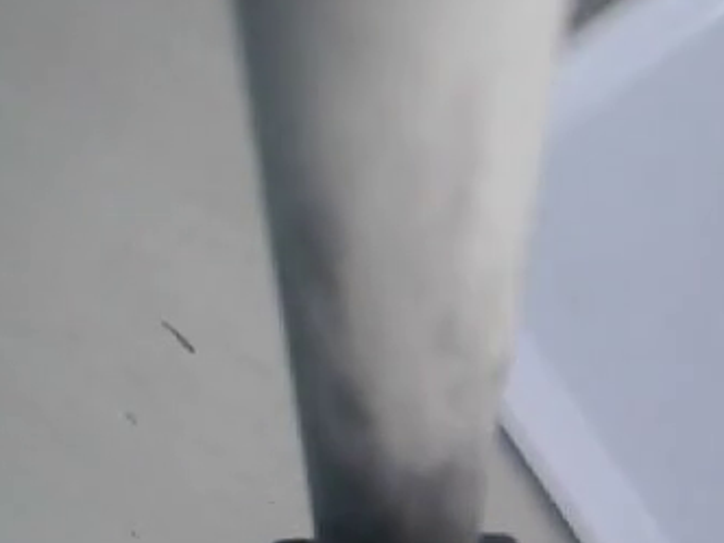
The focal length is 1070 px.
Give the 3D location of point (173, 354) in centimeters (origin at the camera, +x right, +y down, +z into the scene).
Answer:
(-5.9, 2.6, 33.6)

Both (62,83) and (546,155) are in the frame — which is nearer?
(546,155)

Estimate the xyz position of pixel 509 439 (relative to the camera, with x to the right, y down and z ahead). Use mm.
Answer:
(42, 47, 301)

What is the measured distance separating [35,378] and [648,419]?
0.20m

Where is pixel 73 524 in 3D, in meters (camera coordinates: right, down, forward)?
(-0.095, 0.084, 0.353)

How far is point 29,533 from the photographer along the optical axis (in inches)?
14.14

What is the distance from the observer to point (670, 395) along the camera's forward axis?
0.29 m

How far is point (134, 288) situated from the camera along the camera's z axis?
33.8cm

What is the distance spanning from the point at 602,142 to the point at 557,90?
0.062 ft

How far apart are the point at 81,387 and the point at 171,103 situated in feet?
0.31

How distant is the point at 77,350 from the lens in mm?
347

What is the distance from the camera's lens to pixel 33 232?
35.0 cm

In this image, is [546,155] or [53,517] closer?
[546,155]

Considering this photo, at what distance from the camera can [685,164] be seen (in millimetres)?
281

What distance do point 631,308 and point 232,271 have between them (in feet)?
0.39

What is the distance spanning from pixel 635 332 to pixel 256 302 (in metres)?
0.11

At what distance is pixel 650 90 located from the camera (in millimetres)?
282

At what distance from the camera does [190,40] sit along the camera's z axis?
32.7cm

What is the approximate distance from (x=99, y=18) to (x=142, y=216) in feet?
0.20

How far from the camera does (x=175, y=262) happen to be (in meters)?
0.33

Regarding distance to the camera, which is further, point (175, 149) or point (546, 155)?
point (175, 149)
